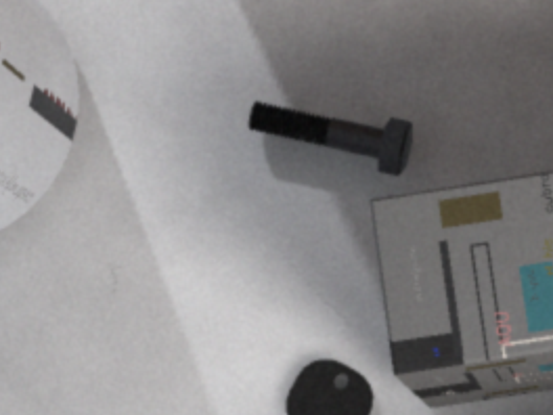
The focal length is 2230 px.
1. The bolt at 338,135 nearer to the lens than the spot at 514,313?
no
2. Find out if the spot at 497,390 is farther than 110 cm from the camera
no
3. Camera-to-spot at 463,78 range? Round it.
57 cm
4. How far is the spot at 497,390 to the bolt at 338,135? Round it.
8 cm
5. what's the real distance the spot at 269,292 to the spot at 510,392
Round it.
7 cm
6. What depth would a depth sensor at the camera report for the spot at 210,15? Round it.
58 cm
7. depth of the spot at 361,334
Round it.
56 cm
8. What distance separates the spot at 269,292 from the camera? Round it.
57 cm
